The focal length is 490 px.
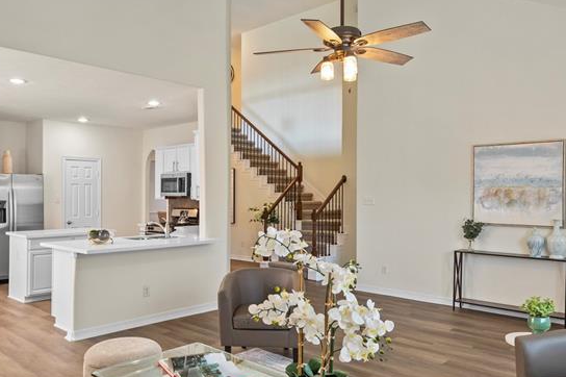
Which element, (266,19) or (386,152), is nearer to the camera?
(386,152)

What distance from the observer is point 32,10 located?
168 inches

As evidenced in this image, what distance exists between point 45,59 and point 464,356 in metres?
4.77

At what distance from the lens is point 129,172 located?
30.1 feet

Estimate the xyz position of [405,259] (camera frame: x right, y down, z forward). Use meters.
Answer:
(1.71, 1.01, 7.08)

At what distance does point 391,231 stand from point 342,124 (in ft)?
10.8

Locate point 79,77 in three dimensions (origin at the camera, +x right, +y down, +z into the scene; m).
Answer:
(-2.18, -1.18, 5.11)

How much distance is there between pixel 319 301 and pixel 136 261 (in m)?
2.66

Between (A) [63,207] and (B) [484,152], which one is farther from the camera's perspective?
(A) [63,207]

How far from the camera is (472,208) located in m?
6.51

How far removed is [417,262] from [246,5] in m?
5.73

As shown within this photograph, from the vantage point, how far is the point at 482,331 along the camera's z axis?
548 centimetres

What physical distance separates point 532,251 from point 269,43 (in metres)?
7.27

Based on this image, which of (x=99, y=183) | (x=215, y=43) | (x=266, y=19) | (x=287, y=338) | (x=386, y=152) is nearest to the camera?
(x=287, y=338)

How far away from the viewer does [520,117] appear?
6161 millimetres

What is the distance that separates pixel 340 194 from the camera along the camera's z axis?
9.50 meters

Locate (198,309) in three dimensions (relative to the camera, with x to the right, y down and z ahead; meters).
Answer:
(-1.07, 1.51, 6.04)

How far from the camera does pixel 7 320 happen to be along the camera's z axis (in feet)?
17.9

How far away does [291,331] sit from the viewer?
13.5 feet

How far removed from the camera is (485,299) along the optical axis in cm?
642

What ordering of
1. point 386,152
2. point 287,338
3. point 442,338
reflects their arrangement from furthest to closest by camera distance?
1. point 386,152
2. point 442,338
3. point 287,338

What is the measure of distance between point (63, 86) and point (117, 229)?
13.2 feet

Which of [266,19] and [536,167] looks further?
[266,19]
